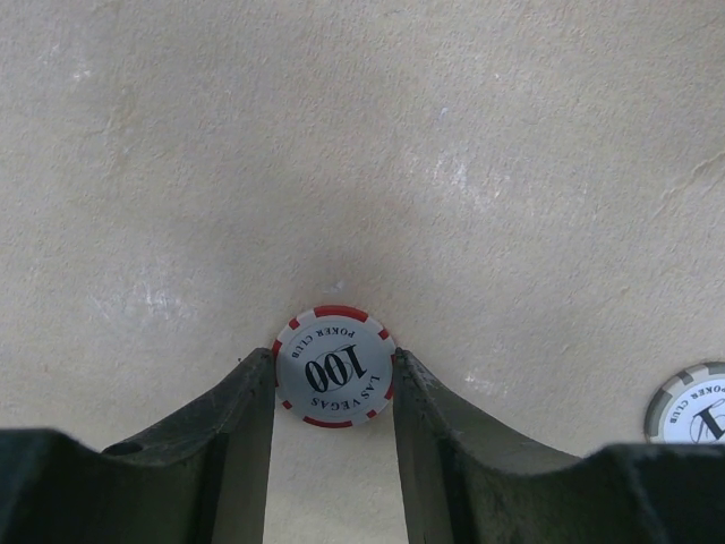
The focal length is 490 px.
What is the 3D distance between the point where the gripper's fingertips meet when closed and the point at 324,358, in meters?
0.004

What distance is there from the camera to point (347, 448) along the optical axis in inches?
6.39

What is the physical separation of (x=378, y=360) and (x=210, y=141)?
8.1 centimetres

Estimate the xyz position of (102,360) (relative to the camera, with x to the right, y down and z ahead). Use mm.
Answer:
(-83, 28, 152)

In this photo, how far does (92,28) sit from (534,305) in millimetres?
147

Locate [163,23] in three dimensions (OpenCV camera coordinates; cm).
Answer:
(-5.3, -6.6, 12.9)

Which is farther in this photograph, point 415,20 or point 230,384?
point 415,20

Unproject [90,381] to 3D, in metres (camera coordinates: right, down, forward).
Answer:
(-0.088, 0.035, 0.153)

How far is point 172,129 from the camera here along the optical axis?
0.444ft

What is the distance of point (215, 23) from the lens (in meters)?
0.13

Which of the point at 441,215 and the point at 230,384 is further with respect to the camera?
the point at 441,215

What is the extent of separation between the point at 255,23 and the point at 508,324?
0.370 ft

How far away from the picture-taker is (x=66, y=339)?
14.9 cm

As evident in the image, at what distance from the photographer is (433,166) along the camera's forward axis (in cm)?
14.1

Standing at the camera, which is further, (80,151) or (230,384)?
(80,151)

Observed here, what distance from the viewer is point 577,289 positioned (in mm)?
152

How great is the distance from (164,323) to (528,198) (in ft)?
0.38

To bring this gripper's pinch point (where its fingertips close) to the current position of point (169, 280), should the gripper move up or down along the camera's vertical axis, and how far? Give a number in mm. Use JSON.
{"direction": "up", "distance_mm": 26}

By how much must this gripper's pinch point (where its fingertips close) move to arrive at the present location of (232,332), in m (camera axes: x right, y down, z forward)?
(-0.032, -0.009, 0.003)

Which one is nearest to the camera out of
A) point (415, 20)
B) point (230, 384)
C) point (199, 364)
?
point (230, 384)

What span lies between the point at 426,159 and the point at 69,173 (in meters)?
0.10

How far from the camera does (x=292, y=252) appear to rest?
14.5 centimetres

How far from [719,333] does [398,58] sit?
0.13 meters

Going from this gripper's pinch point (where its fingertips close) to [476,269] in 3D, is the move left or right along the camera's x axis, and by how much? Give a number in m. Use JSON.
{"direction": "right", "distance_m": 0.042}

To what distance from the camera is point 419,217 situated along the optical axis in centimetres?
14.4

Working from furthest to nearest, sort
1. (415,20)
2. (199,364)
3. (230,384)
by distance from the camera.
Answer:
1. (199,364)
2. (415,20)
3. (230,384)

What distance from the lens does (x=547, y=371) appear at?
6.22 inches
